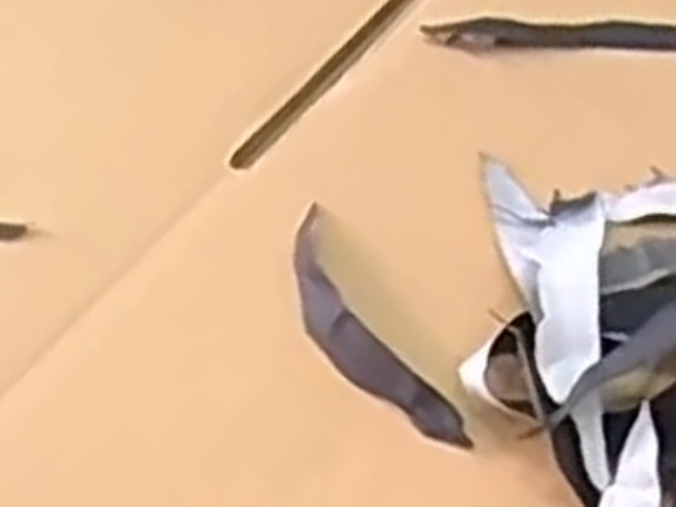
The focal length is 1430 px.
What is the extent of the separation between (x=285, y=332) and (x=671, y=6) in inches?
6.73

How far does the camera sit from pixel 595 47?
17.23 inches

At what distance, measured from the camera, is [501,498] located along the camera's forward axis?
0.328 metres

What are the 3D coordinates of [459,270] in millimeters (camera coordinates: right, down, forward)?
(32, 5, 375)

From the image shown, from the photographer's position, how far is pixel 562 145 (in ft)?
1.340

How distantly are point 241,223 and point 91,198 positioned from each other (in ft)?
0.139

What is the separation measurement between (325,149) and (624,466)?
13.6 cm

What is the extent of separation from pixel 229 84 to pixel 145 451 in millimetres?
137

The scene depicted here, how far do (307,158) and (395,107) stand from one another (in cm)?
3.3

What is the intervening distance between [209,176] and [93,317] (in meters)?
0.058

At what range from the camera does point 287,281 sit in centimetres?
37.6

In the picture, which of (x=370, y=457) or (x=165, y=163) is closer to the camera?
(x=370, y=457)

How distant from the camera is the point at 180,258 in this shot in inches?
15.18

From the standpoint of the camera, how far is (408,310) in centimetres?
36.7

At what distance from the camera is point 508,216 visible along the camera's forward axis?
38.7cm

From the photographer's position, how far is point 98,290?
37.9 cm

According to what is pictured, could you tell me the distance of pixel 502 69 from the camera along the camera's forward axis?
42.8 cm

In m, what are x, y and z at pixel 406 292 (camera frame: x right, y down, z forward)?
(0.018, 0.010, 0.372)

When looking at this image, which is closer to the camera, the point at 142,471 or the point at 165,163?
the point at 142,471

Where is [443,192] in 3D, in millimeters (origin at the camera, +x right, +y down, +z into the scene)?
(29, -17, 397)
